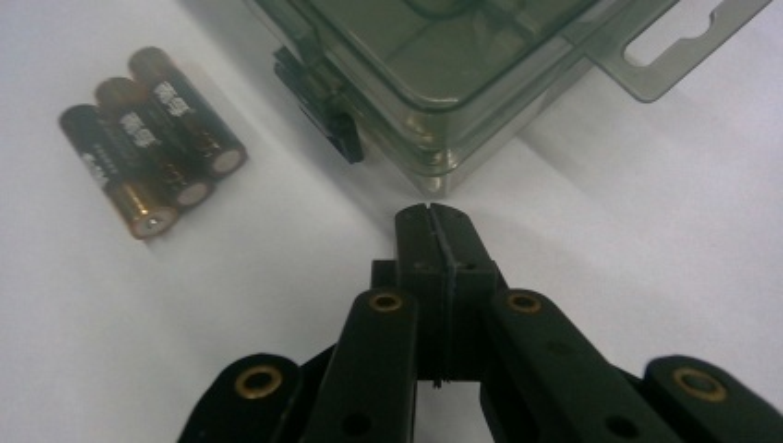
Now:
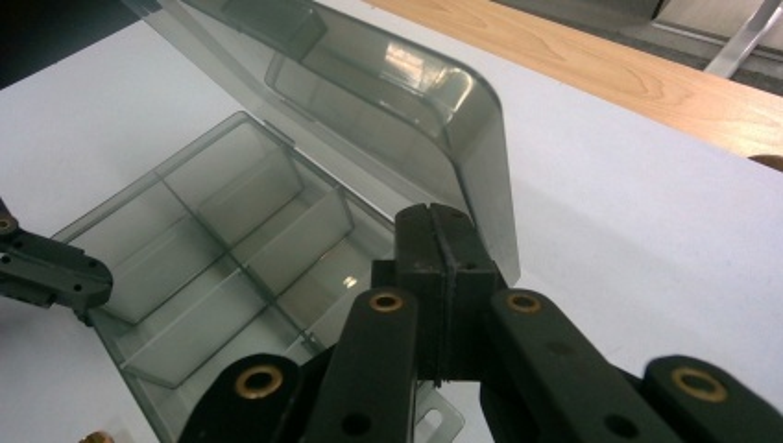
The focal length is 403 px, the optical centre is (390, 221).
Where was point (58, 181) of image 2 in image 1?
out of view
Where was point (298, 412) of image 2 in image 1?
on the gripper
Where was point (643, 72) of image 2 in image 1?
out of view
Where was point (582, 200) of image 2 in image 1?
out of view
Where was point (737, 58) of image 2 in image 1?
out of view
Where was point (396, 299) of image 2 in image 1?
on the gripper
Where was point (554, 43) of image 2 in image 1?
out of view
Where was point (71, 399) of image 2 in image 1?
[117, 26]
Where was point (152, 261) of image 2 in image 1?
out of view
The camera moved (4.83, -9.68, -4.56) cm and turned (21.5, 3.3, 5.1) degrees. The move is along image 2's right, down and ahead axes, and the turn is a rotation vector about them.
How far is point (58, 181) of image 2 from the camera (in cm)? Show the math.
Match in image 1: out of view, so can't triangulate
Depth ≈ 29.8 cm
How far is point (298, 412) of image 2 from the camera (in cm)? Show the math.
Match in image 1: it moves with the camera, so can't triangulate
Depth ≈ 5.6 cm
